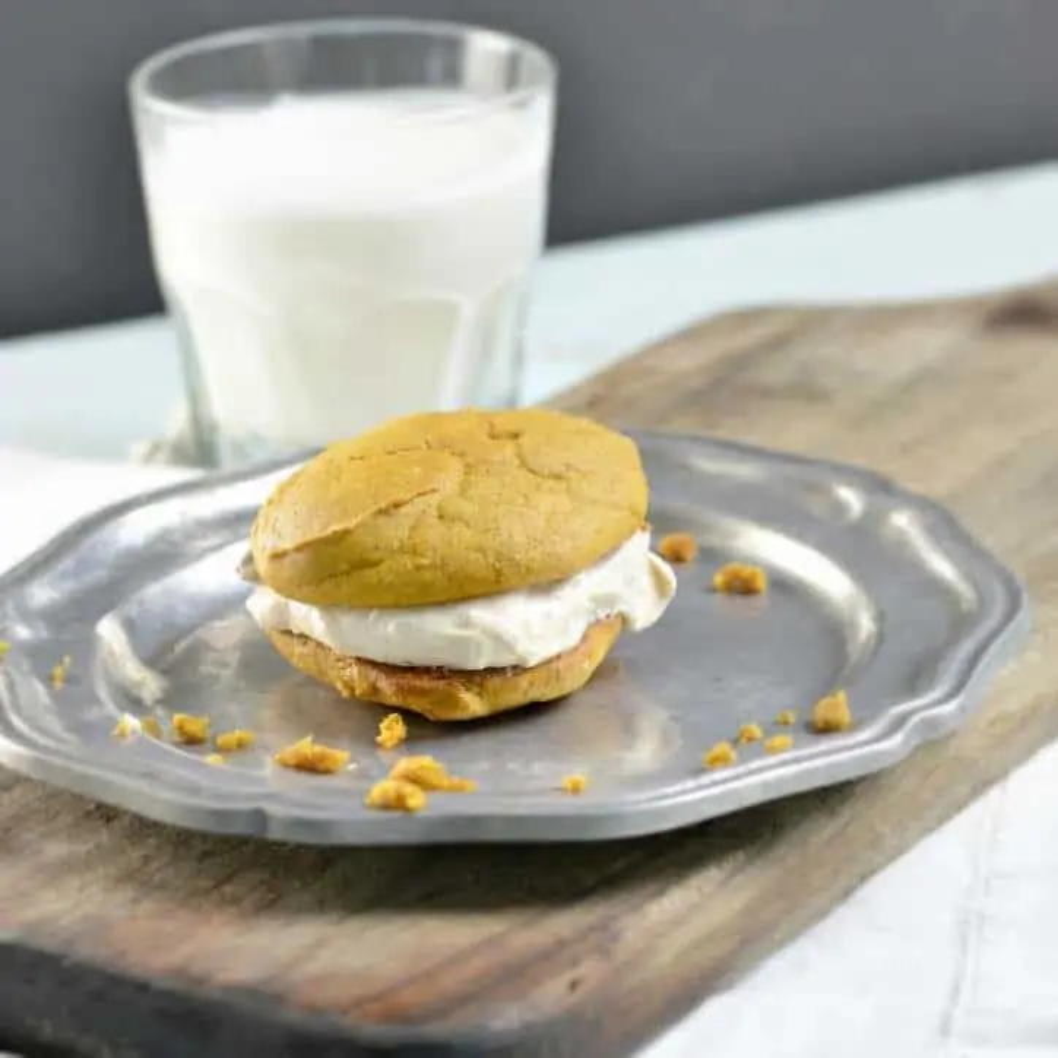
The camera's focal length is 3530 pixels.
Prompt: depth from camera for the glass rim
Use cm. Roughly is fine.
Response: 77 cm.

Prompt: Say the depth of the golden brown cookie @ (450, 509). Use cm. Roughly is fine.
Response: 56 cm.

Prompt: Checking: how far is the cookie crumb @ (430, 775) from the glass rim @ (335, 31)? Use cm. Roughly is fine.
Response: 28 cm.

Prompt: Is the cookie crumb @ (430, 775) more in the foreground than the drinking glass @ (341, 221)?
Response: Yes.

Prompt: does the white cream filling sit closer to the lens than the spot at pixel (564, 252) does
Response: Yes.

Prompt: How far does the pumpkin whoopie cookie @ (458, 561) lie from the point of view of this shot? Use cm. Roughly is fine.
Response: 55 cm.

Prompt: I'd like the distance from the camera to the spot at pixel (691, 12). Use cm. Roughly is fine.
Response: 92 cm.

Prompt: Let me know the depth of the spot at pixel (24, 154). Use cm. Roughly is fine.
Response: 85 cm.

